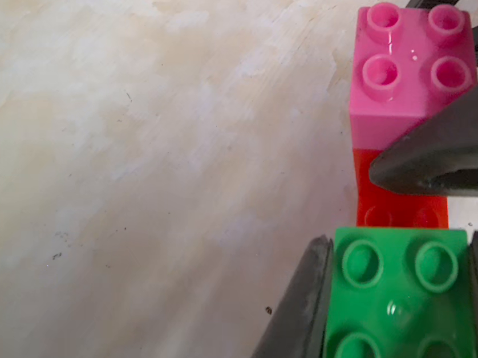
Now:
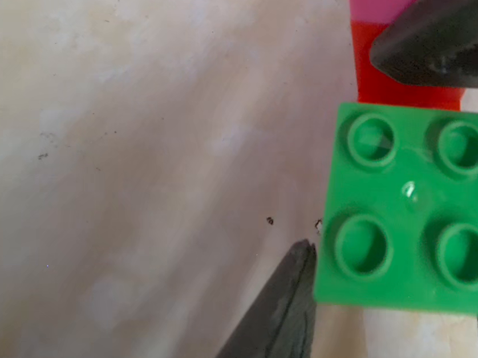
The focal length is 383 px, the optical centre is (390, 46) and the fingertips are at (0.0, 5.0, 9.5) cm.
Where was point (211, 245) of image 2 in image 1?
[214, 338]
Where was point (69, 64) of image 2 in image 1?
[84, 164]
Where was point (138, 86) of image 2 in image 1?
[148, 182]
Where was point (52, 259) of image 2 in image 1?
out of view
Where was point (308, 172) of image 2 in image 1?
[304, 258]
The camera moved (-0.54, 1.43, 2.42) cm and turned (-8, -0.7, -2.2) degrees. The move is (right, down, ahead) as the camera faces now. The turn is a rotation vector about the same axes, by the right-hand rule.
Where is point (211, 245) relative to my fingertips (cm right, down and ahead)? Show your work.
In image 1: (214, 338)
Lens distortion: small
With the camera's turn undone = (214, 338) rotated by (8, 0.7, 2.2) degrees = (225, 254)
Shift in x = 225 − 211 = 14 px
Pixels from centre = 225 − 390 = -165 px
Depth = (focal length × move right − pixels from centre × move ahead) / shift = (383 × (-0.54) − (-165) × 2.42) / 14 = (-206.82 − (-399.3)) / 14 = 192.48 / 14 = 13.7 cm
Right of the camera ≈ -6.4 cm
Down from the camera ≈ 6.7 cm
From the fingertips = (right, down, depth) − fingertips = (-6.4, 6.7, 13.7) − (0.0, 5.0, 9.5) = (-6.4, 1.7, 4.2) cm
Between the fingers? no
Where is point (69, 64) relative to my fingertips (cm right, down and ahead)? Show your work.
In image 1: (84, 164)
Lens distortion: small, but non-square pixels can throw off triangulation
Depth ≈ 17.7 cm
Right of the camera = (x − centre x) × depth / focal length = (69 − 390) × 17.7 / 383 = -14.8 cm
Down from the camera = (y − centre y) × depth / focal length = (64 − 46) × 17.7 / 383 = 0.8 cm
From the fingertips = (right, down, depth) − fingertips = (-14.8, 0.8, 17.7) − (0.0, 5.0, 9.5) = (-14.8, -4.2, 8.2) cm
Between the fingers? no
